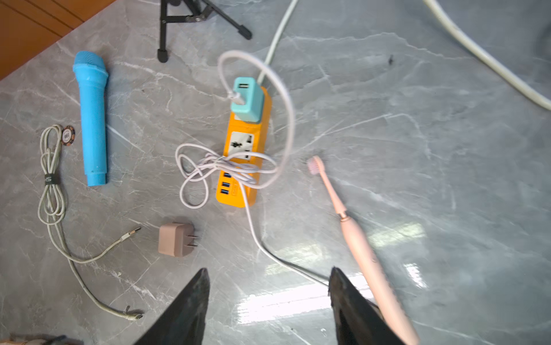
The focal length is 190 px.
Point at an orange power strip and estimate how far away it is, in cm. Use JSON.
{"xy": [236, 197], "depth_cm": 26.4}
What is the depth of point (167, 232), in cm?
29.3
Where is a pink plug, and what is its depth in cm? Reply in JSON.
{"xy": [174, 239], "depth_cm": 28.7}
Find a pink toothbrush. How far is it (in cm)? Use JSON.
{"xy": [354, 239], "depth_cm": 23.1}
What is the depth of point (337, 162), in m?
0.262
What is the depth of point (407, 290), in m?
0.229
